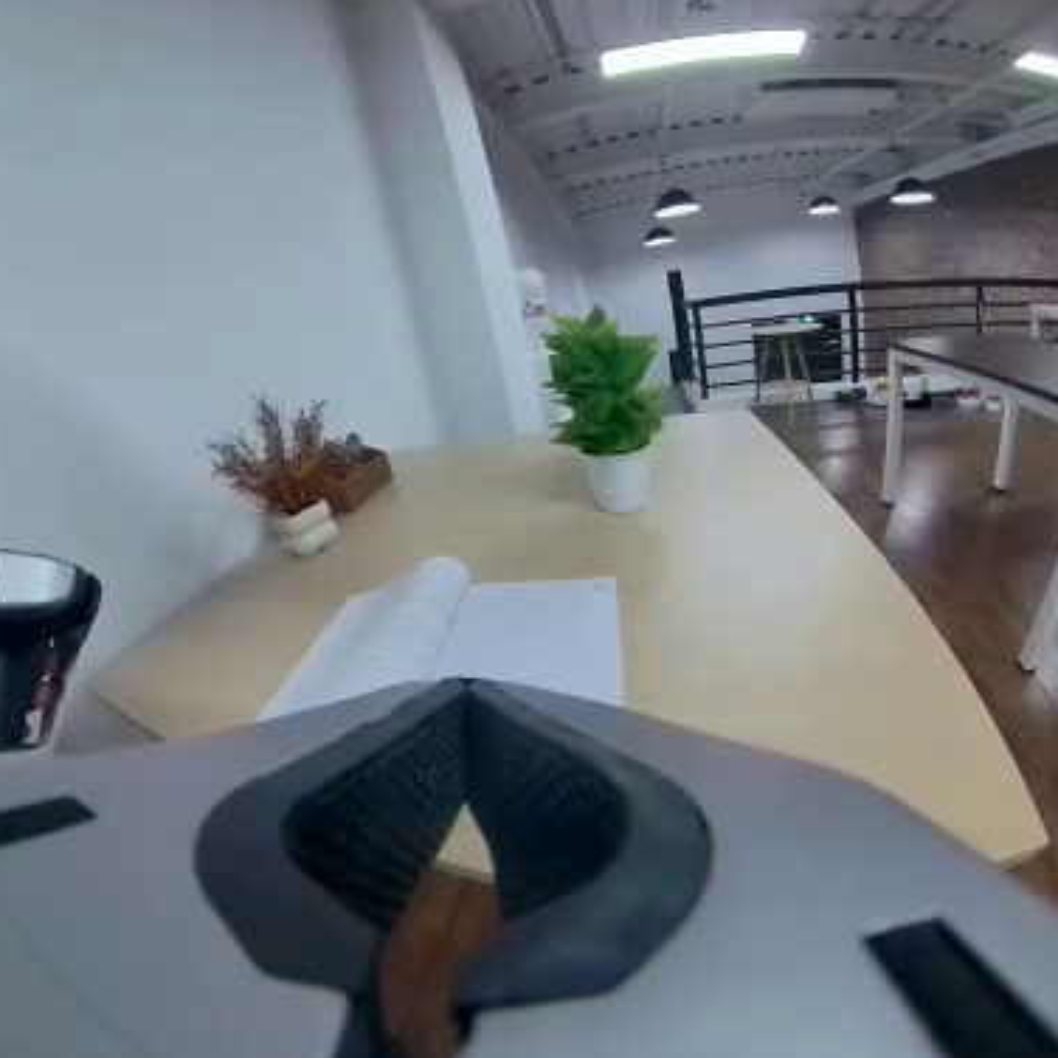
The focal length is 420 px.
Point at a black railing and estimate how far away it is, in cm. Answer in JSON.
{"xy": [859, 319], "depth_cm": 272.7}
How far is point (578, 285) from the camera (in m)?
5.09
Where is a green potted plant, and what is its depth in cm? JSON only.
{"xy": [597, 364], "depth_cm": 51.3}
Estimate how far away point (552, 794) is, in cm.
7.3
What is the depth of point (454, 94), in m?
1.48
